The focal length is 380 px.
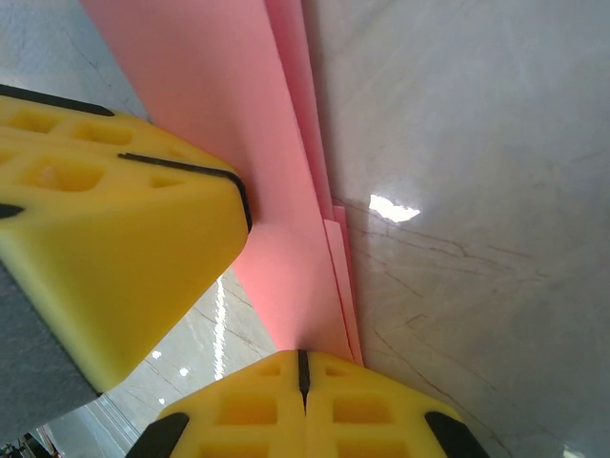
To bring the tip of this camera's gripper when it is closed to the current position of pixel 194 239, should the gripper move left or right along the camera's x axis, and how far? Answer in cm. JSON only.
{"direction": "left", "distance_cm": 2.0}

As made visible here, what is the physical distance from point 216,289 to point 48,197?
6.3 centimetres

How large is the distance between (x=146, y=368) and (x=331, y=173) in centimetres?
16.0

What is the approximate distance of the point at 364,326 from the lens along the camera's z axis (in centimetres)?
7.8

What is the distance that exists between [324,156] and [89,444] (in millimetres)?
459

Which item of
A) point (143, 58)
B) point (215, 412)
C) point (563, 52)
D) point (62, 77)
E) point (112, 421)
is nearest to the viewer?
point (563, 52)

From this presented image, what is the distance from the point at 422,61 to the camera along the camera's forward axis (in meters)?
0.051

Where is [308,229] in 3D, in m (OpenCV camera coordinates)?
(0.002, 0.000, 0.074)

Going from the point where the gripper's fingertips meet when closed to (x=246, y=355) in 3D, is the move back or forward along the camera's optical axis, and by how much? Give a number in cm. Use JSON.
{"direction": "forward", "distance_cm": 2.1}

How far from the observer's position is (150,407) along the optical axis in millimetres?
204

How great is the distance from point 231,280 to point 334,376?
4.0 cm

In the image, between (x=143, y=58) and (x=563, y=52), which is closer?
(x=563, y=52)

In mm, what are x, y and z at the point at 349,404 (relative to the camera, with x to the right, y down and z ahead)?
(9, 33, 71)

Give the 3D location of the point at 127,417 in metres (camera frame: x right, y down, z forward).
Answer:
(-0.116, 0.125, 0.249)

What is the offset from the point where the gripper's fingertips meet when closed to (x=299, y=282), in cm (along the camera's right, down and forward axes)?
(-0.2, -2.4, -1.1)

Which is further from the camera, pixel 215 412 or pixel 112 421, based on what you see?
pixel 112 421

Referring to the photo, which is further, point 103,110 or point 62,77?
point 62,77

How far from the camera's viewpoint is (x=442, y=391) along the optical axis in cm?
7.1

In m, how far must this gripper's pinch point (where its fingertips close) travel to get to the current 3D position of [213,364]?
0.052

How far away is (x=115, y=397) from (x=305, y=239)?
0.240 metres

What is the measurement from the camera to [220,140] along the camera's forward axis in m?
0.080

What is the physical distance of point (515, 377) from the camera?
0.060 meters

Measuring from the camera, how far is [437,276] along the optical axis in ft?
0.205

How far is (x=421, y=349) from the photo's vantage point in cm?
7.0

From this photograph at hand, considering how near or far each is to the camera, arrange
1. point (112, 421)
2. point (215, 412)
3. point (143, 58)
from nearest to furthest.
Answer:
point (215, 412), point (143, 58), point (112, 421)

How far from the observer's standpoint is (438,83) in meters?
0.051
